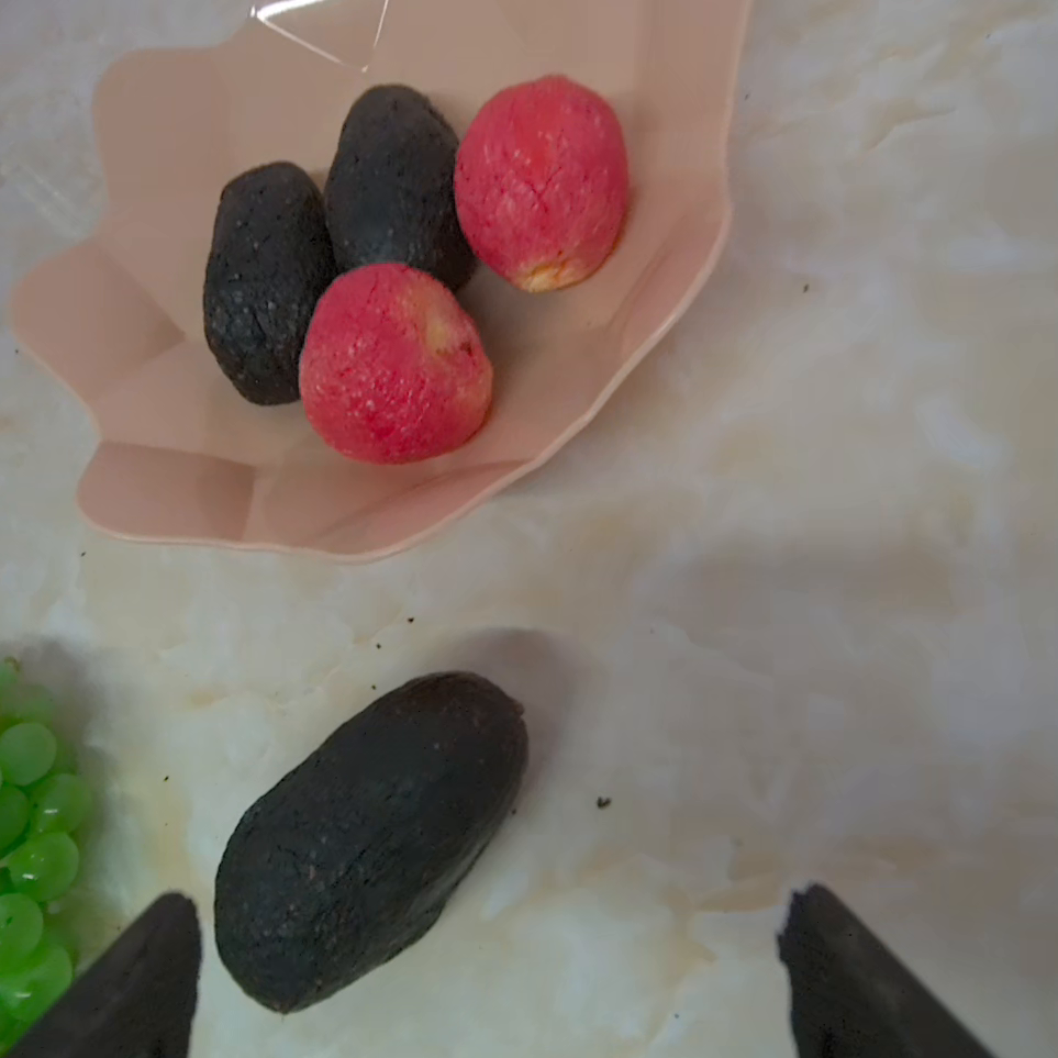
<question>In an upside-down mirrored copy of this picture, flipped only top to bottom, which half holds the grape-side avocado at (349, 855): right or left?</question>
<answer>Left.</answer>
<question>For a person standing where the camera is and facing the same way, which hand, left or right, is farther from the grape-side avocado at (349, 855)?</question>
<answer>Right.</answer>
